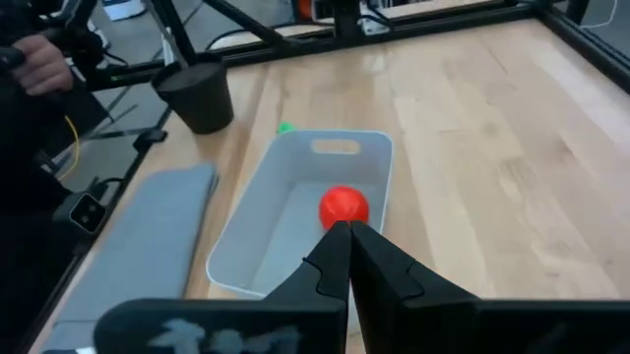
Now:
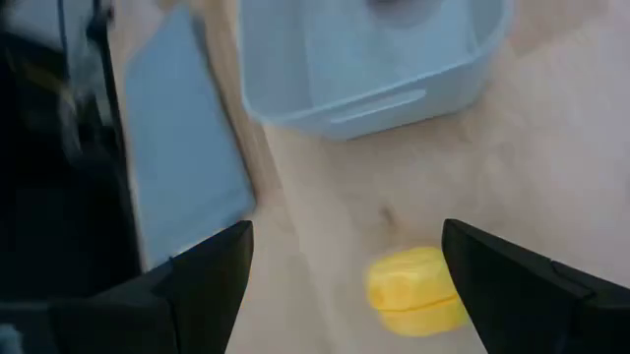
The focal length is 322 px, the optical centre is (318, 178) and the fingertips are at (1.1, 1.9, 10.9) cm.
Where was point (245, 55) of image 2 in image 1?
[227, 228]
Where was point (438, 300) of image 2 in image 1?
out of view
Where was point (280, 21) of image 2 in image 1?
[265, 212]
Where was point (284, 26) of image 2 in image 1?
[266, 216]
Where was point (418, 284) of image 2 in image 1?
out of view
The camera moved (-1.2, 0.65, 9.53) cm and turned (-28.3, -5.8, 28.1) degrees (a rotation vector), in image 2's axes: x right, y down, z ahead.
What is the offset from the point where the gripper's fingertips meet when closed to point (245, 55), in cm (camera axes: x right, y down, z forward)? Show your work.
Match in image 1: (227, 228)
Lens distortion: small
Without the rotation = (227, 228) rotated by (28.3, 5.8, -28.1) degrees = (255, 102)
Shift in y = 102 − 55 = 47 px
Pixels from centre = 102 − 178 = -76 px
Depth = (focal length × move down − pixels from centre × move ahead) / shift = (322 × 0.65 − (-76) × 9.53) / 47 = (209.3 − (-724.28)) / 47 = 933.58 / 47 = 19.9 cm
Right of the camera = (x − centre x) × depth / focal length = (245 − 318) × 19.9 / 322 = -4.5 cm
Down from the camera = (y − centre y) × depth / focal length = (55 − 178) × 19.9 / 322 = -7.6 cm
Offset = (right, down, depth) − fingertips = (-4.5, -7.6, 19.9) − (1.1, 1.9, 10.9) = (-5.6, -9.5, 9.0) cm
If I closed now, would that point be between the fingertips? no
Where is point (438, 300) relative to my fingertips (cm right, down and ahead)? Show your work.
Match in image 1: out of view, so can't triangulate
Depth by eye ≈ 17.9 cm
Right of the camera = (x − centre x) × depth / focal length = (438 − 318) × 17.9 / 322 = 6.7 cm
Down from the camera = (y − centre y) × depth / focal length = (300 − 178) × 17.9 / 322 = 6.8 cm
Offset = (right, down, depth) − fingertips = (6.7, 6.8, 17.9) − (1.1, 1.9, 10.9) = (5.6, 4.9, 7.0) cm
If I closed now, would that point be between the fingertips? no
